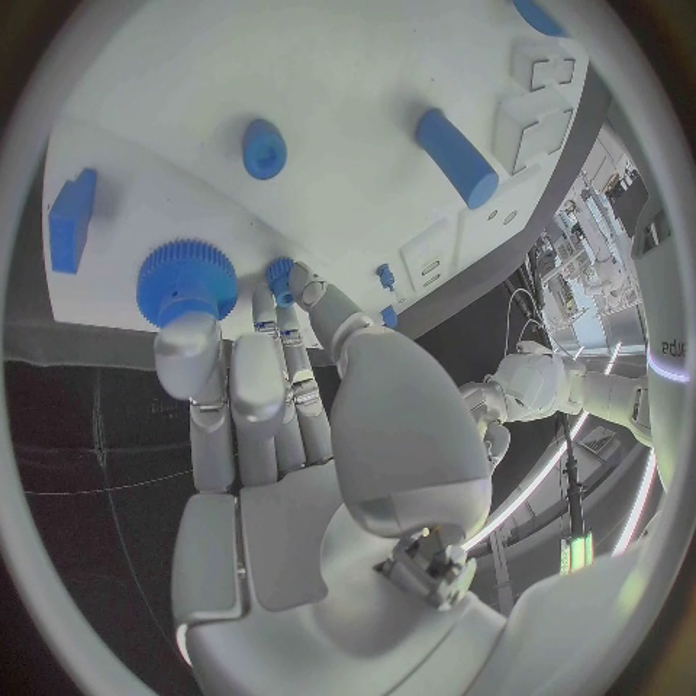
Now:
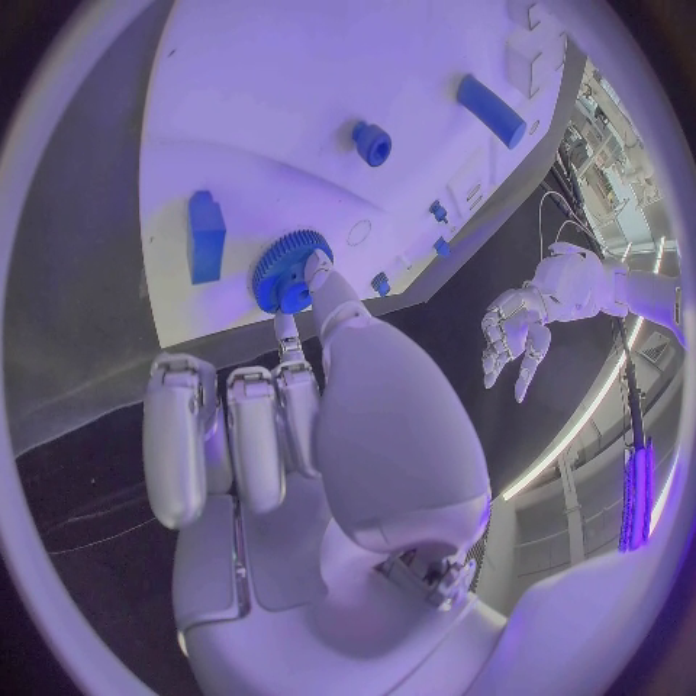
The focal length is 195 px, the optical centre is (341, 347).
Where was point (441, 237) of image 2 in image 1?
[390, 305]
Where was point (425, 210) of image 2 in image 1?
[369, 270]
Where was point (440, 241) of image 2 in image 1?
[388, 310]
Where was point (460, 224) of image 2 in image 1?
[411, 298]
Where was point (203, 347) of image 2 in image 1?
[95, 334]
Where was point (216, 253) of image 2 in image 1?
[69, 240]
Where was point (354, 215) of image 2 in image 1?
[270, 246]
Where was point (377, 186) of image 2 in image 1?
[293, 216]
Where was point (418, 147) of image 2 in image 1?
[356, 182]
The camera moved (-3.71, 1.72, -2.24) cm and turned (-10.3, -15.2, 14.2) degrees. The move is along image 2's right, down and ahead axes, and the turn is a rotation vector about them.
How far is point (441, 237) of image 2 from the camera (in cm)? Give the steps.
Match in image 1: (390, 305)
Lens distortion: too large to triangulate
Estimated depth ~ 26.3 cm
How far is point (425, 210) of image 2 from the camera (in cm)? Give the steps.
Match in image 1: (369, 270)
Lens distortion: too large to triangulate
Estimated depth ~ 17.7 cm
